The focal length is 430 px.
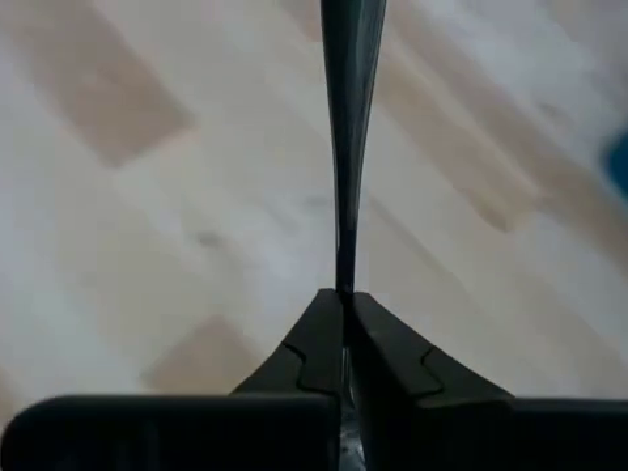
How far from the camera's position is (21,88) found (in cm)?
18.3

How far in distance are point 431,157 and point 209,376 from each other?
15.9 centimetres

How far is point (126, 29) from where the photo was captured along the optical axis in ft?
0.681

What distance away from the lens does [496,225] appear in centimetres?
23.2

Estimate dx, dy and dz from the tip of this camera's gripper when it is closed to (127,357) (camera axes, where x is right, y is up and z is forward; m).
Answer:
(-0.080, -0.027, 0.051)

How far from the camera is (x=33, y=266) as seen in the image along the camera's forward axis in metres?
0.161

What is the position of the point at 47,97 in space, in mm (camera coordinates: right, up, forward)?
(-117, 61, 185)

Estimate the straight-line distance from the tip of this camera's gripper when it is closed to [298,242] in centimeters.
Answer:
9.0

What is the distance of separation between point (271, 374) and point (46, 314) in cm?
13.3

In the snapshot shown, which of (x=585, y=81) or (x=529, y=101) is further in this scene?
(x=585, y=81)

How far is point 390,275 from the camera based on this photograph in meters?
0.204

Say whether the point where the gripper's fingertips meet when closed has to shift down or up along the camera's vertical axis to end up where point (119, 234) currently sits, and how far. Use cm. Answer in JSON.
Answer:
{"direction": "up", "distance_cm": 2.0}

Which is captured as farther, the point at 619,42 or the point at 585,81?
the point at 619,42

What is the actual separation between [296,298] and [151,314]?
0.197 ft

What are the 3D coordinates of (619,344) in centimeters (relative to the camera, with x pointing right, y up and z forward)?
(16.3, -5.8, 22.8)

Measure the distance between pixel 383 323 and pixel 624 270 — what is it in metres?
0.233

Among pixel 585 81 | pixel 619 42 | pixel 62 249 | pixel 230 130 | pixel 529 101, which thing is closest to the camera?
pixel 62 249

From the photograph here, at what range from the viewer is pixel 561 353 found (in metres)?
0.216

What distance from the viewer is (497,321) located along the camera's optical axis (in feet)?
0.695

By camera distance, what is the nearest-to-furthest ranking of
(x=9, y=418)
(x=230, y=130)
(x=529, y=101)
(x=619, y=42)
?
1. (x=9, y=418)
2. (x=230, y=130)
3. (x=529, y=101)
4. (x=619, y=42)

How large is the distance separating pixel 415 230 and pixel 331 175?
0.050 meters

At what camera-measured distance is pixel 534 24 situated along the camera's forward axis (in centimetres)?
30.2

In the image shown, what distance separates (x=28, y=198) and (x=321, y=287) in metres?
0.126

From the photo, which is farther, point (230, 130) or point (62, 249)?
point (230, 130)

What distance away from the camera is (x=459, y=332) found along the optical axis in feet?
0.668

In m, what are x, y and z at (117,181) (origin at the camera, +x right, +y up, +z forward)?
(-0.085, 0.023, 0.181)

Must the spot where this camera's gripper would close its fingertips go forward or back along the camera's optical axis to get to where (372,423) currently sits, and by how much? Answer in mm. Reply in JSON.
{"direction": "back", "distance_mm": 31}
